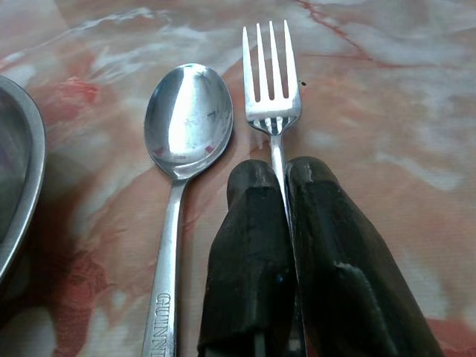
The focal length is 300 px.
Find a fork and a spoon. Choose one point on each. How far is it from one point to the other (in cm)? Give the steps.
Fork: at (270, 115), depth: about 13.2 cm
Spoon: at (189, 115), depth: about 12.4 cm
Gap in the image plane: about 3.4 cm
Depth gap = 13.2 - 12.4 = 0.8 cm
Total distance = sqrt(gap in the image plane^2 + depth gap^2) = sqrt(3.4^2 + 0.8^2) = 3.5 cm
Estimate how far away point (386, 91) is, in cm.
14.8
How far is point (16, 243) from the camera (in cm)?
8.9
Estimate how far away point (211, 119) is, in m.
0.12
